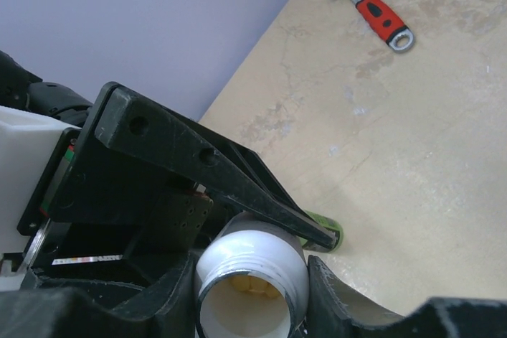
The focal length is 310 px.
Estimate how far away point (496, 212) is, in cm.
32.6
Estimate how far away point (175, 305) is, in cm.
7.8
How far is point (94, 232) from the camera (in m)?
0.150
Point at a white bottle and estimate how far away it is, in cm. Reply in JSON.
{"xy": [252, 276], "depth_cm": 11.7}
